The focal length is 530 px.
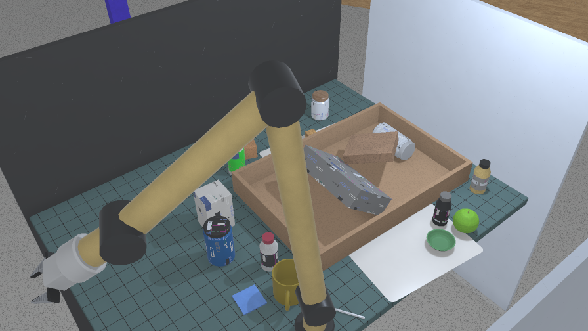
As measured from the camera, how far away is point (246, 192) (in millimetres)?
1540

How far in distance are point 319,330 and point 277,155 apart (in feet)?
1.737

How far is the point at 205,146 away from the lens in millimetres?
795

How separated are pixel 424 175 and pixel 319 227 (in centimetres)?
39.6

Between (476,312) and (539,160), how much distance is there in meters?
0.744

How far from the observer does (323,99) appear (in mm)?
1831

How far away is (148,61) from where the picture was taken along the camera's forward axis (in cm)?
152.8

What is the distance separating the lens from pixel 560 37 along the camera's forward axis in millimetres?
1497

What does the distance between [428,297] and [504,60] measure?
1031 mm

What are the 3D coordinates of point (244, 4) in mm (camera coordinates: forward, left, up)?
(1639, 152, 493)

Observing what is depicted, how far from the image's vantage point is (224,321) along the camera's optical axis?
1278 millimetres

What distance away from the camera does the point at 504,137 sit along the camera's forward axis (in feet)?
5.887

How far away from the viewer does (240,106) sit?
78.8 cm

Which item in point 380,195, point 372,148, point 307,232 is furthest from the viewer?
point 372,148

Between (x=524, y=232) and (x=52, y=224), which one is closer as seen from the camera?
(x=52, y=224)

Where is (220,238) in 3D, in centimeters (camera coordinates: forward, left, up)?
(133.2, 18.4, -18.3)

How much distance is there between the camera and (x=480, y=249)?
1438 millimetres

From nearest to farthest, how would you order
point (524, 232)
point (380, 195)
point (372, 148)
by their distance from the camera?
point (380, 195) < point (372, 148) < point (524, 232)

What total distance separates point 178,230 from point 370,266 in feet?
1.778

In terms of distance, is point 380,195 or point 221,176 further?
point 221,176

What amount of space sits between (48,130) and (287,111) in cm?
93.4

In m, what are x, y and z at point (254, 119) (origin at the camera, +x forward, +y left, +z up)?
(0.780, 0.057, 0.068)
